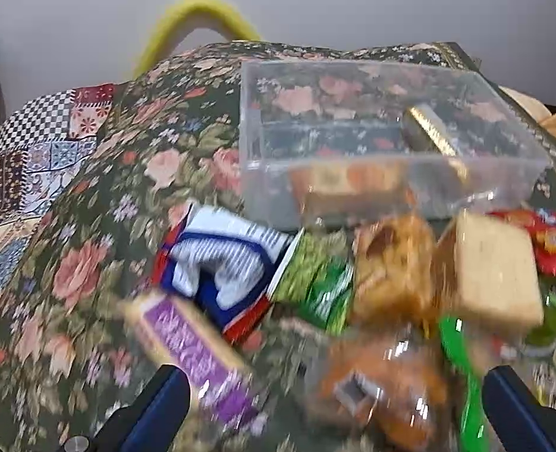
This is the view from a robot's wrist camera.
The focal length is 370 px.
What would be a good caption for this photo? Assorted packaged snacks and a clear plastic bin on a floral cloth.
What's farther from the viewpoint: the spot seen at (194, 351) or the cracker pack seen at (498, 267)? the spot seen at (194, 351)
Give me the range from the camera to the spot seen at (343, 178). 24.5 centimetres
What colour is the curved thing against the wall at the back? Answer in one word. Yellow
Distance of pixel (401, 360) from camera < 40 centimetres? yep
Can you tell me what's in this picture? Several packaged snacks and bread-like items lie on a dark floral cloth in front of a clear plastic container that has a couple of items inside, with two dark gripper tips at the bottom edge.
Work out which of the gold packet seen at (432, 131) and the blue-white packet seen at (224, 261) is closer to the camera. the blue-white packet
